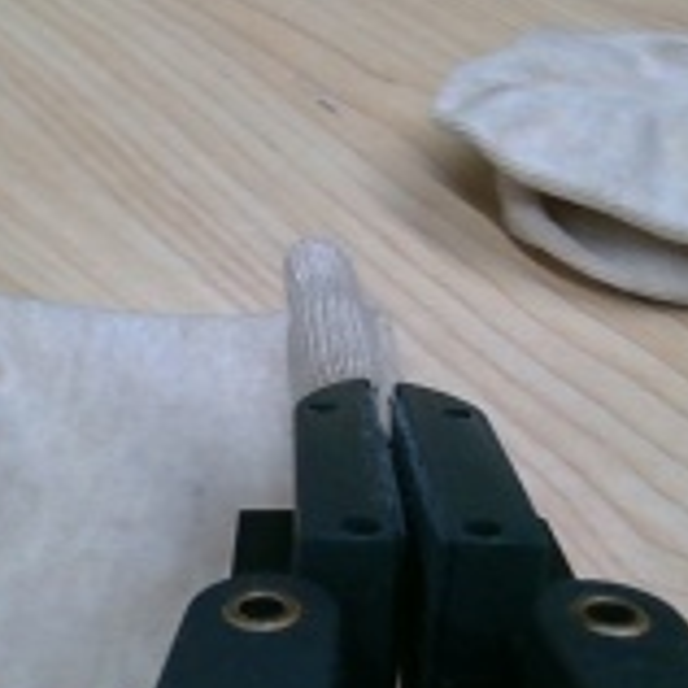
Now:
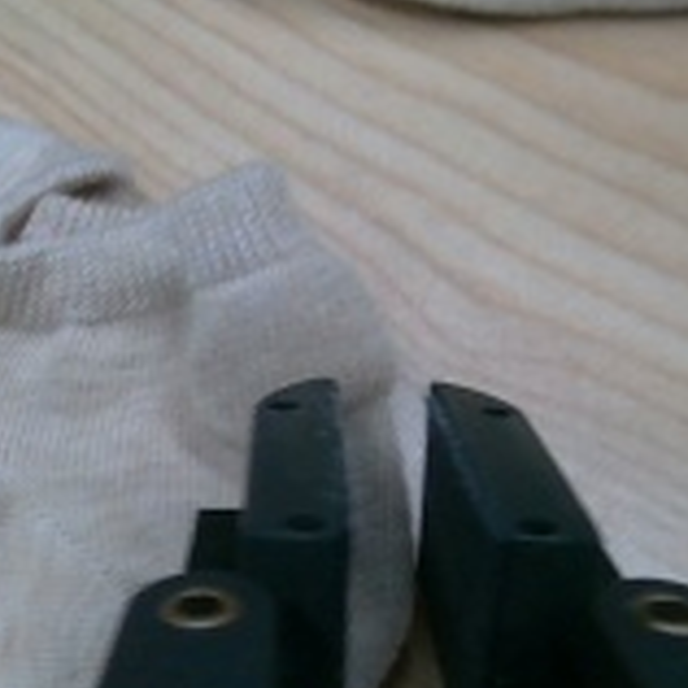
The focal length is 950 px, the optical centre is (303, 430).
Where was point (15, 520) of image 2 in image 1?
hidden
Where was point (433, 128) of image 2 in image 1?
[610, 388]
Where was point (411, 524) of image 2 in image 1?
out of view
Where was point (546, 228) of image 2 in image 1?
out of view
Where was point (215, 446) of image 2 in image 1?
hidden
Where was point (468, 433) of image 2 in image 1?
on the gripper
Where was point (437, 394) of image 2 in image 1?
on the gripper
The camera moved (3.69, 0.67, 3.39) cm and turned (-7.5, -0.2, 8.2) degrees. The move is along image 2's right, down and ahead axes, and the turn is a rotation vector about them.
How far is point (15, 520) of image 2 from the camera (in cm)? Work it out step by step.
In image 1: hidden, so can't triangulate
Depth: about 9.8 cm
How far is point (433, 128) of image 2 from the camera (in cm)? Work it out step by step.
In image 1: (610, 388)
Lens distortion: small
Corrected for the turn = (610, 388) rotated by (7.5, 0.2, -8.2) degrees = (601, 217)
Parallax in x = 601 - 433 = 168 px
Pixels from centre = 601 - 303 = 298 px
Depth = (focal length * move right - pixels from centre * move ahead) / parallax = (950 * 3.69 - 298 * 3.39) / 168 = (3505.5 - 1010.22) / 168 = 2495.28 / 168 = 14.9 cm
